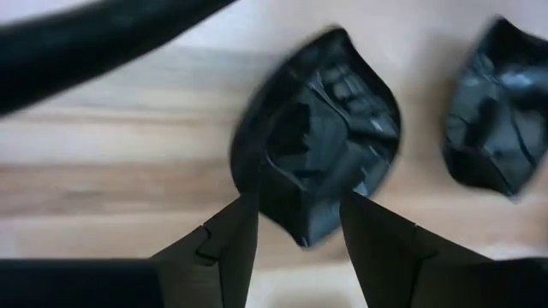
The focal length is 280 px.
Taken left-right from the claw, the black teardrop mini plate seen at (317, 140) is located 1.0 centimetres right.
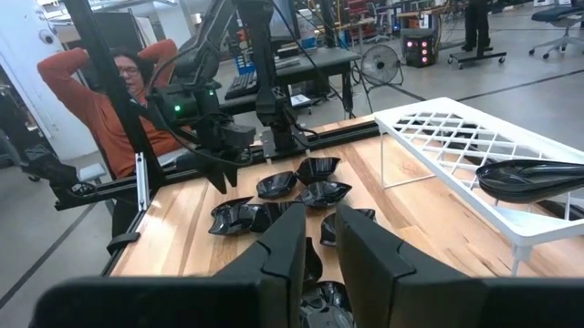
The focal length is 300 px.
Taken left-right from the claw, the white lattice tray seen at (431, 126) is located 18.7 centimetres right.
